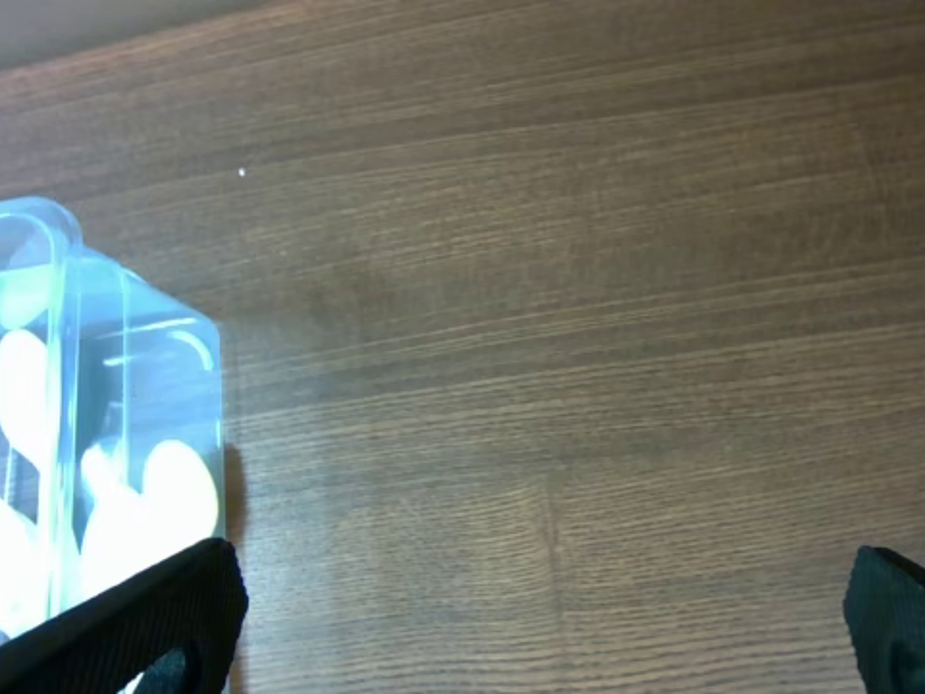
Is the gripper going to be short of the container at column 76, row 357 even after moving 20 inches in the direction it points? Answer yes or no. No
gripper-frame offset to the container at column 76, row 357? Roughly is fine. Left by 9 inches; down by 2 inches; forward by 7 inches
